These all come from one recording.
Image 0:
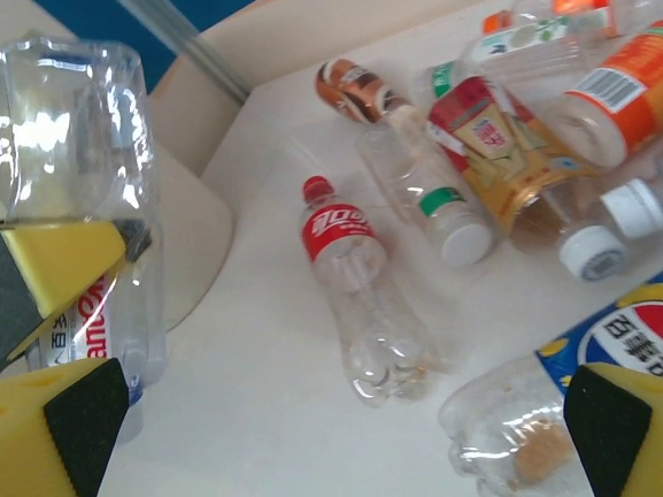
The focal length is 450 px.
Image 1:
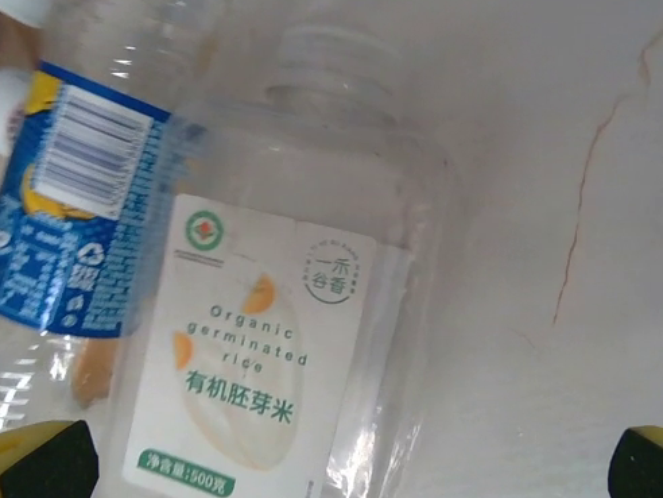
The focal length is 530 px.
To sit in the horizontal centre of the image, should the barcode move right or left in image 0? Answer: Left
